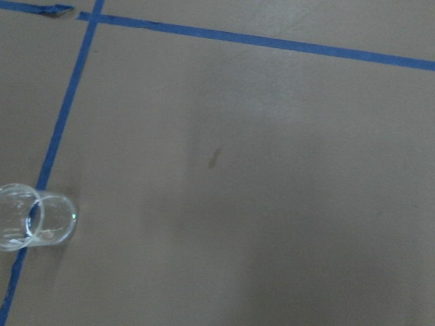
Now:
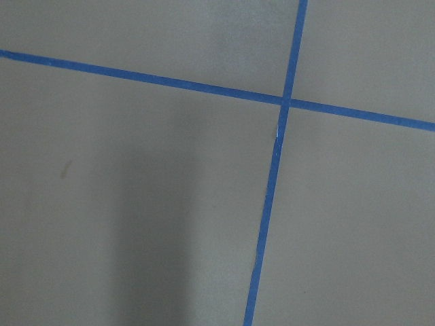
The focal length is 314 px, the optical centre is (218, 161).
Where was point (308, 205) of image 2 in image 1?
out of view
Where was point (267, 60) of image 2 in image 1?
out of view
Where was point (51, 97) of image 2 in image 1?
[199, 72]
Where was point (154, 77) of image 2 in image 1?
[323, 48]
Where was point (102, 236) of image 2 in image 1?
[264, 245]
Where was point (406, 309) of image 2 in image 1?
out of view
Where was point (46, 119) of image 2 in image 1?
[192, 97]
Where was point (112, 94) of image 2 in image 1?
[272, 68]
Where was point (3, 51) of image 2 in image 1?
[142, 22]
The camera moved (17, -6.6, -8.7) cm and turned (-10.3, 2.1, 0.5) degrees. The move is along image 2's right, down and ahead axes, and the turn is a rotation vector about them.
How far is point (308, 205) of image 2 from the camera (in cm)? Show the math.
Match in image 1: out of view, so can't triangulate
Depth by eye ≈ 37.6 cm
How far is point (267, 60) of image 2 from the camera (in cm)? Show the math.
Match in image 1: out of view, so can't triangulate
Depth by eye ≈ 38.0 cm
